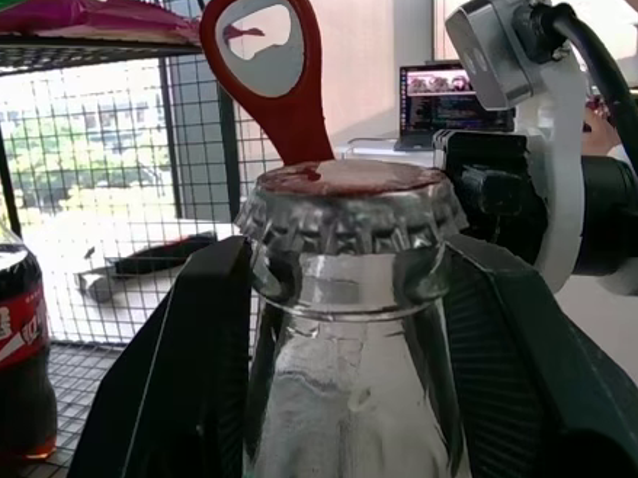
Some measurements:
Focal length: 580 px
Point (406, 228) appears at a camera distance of 0.079 meters.
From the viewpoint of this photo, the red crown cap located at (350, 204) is 0.077 meters away.
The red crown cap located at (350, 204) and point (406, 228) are 0.009 meters apart.
